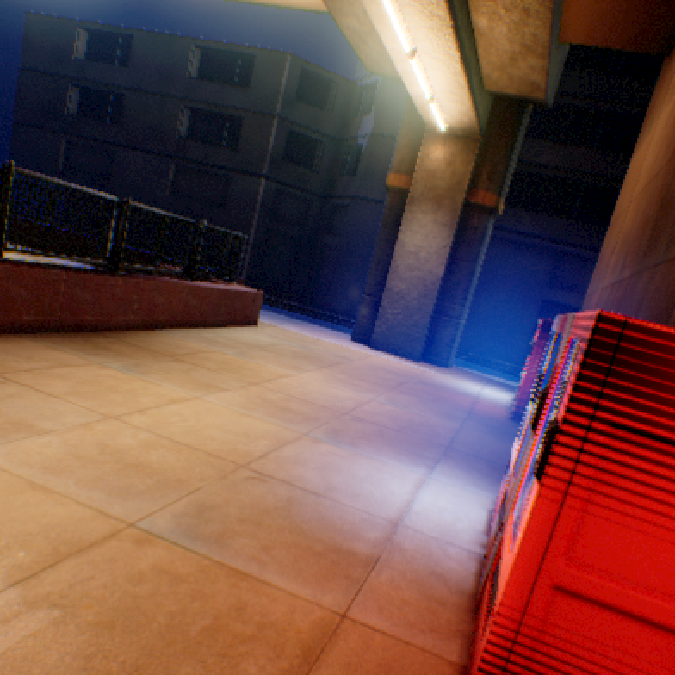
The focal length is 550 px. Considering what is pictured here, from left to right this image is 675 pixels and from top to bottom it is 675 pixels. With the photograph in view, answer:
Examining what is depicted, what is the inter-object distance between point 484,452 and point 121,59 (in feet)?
110

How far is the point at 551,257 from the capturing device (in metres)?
25.2

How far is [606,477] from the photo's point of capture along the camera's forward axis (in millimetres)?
2159

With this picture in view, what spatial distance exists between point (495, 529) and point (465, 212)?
12.7m

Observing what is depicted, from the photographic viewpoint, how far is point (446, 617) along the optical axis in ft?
10.9

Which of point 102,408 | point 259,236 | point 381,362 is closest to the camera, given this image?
point 102,408

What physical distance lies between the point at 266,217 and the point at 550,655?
29078 millimetres

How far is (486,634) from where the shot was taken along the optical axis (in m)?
2.39

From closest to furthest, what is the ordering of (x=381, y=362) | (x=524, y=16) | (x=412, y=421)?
(x=412, y=421) < (x=524, y=16) < (x=381, y=362)

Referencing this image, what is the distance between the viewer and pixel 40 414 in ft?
16.8

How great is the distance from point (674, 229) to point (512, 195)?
2186 cm

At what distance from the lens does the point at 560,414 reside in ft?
7.52

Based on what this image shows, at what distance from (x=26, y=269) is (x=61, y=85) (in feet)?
102

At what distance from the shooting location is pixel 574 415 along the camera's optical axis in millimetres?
2198

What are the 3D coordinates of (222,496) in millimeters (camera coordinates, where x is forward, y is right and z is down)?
(4295, -901, 1277)

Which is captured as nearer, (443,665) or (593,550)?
(593,550)

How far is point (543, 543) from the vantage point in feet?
7.36

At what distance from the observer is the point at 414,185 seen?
15594 millimetres

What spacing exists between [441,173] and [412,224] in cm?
154

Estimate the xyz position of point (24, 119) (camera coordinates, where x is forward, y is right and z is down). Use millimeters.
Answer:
(34356, -18253, -12550)

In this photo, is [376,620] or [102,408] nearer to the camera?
[376,620]

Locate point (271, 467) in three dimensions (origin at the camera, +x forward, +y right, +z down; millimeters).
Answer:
(5148, -620, 1251)

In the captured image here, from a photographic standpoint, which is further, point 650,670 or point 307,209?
point 307,209
